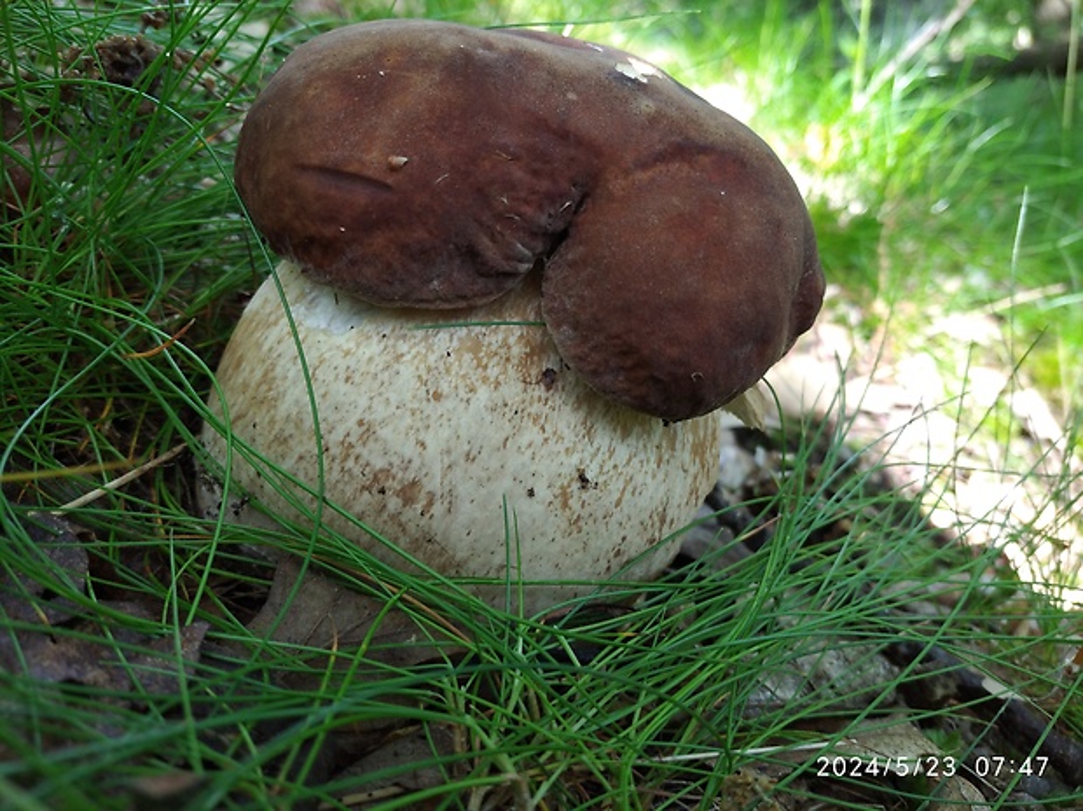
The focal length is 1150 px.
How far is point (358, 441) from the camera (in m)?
0.198
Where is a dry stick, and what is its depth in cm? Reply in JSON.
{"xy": [121, 481], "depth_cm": 19.8}
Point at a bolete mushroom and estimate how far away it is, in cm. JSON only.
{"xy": [507, 294], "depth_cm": 20.4}
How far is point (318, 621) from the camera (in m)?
0.194
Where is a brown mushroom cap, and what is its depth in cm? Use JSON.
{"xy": [535, 189], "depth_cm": 19.1}
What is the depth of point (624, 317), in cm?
19.0
